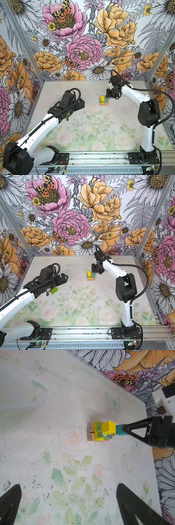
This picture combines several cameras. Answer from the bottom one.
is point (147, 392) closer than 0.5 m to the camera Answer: No
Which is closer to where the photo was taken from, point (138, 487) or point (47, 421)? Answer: Point (47, 421) is closest.
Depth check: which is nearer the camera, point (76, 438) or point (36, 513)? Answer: Point (36, 513), it seems.
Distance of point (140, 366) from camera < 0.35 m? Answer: No
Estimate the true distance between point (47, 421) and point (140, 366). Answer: ~0.528 m
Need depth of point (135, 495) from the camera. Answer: 0.086 m.
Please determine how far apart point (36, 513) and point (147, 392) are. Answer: Estimated: 0.841 m.
